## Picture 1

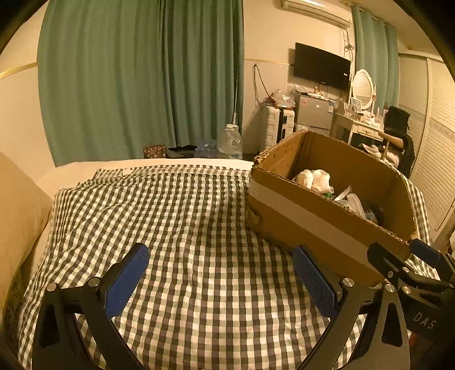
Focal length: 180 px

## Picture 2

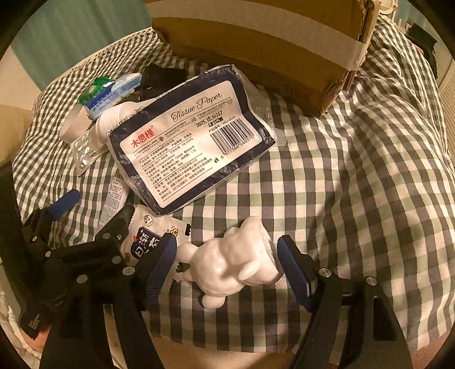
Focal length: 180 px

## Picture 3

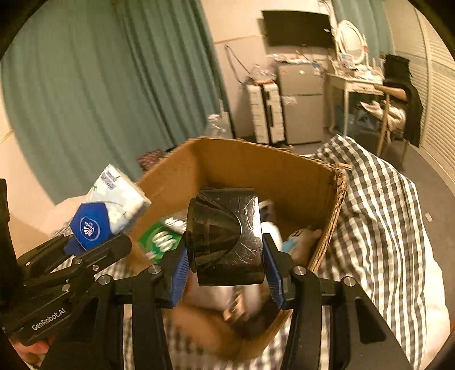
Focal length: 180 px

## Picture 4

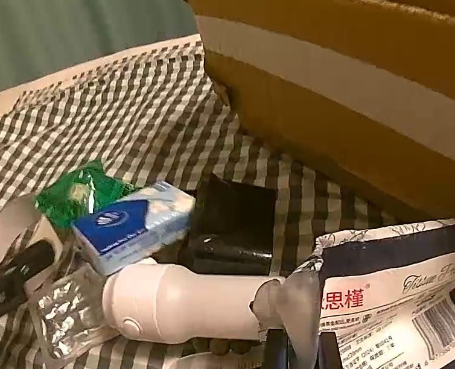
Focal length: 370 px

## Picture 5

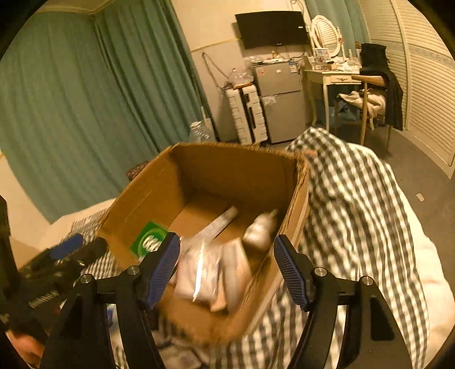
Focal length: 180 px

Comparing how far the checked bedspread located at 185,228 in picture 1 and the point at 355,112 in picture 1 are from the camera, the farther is the point at 355,112 in picture 1.
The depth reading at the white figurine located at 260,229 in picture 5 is 26.4 centimeters.
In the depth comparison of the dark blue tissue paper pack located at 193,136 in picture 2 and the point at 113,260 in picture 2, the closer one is the point at 113,260 in picture 2.
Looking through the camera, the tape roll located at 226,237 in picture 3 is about 10.5 centimeters away.
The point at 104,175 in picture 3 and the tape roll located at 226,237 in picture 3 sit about 11.7 centimeters from each other.
